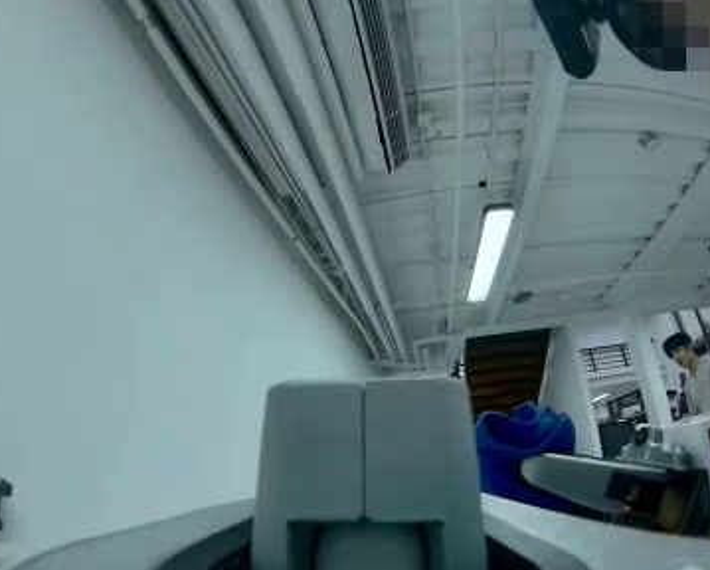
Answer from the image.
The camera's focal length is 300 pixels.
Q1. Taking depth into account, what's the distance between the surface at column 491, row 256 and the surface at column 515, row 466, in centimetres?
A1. 220.6 centimetres.

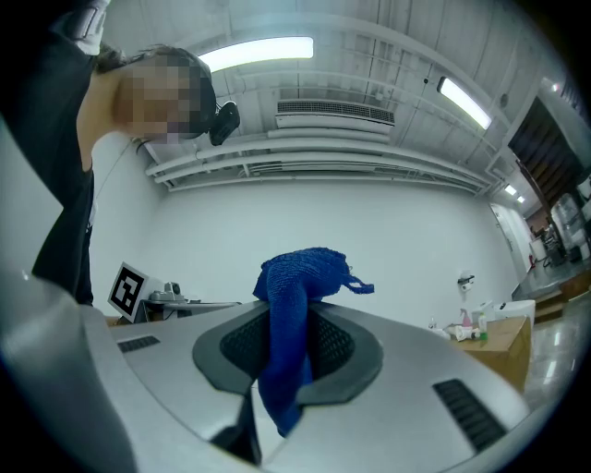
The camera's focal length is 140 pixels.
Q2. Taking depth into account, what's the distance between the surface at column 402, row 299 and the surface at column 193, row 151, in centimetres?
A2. 267.6 centimetres.

